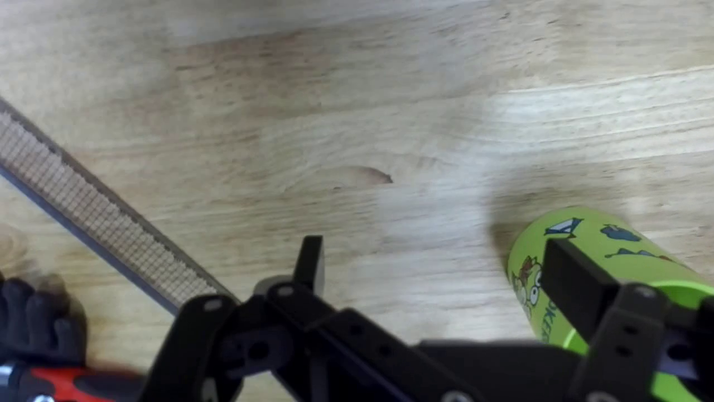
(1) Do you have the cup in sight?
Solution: yes
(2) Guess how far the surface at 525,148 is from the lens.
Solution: About 10.1 inches from the camera.
